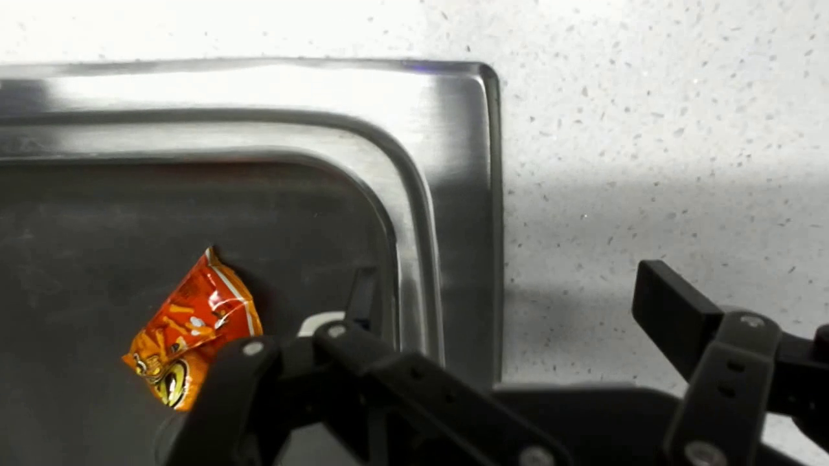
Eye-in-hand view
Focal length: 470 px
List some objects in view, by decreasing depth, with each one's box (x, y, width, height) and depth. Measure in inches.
orange chip bag: [122, 248, 140, 163], 13.6 in
stainless steel sink: [0, 60, 502, 405], 13.3 in

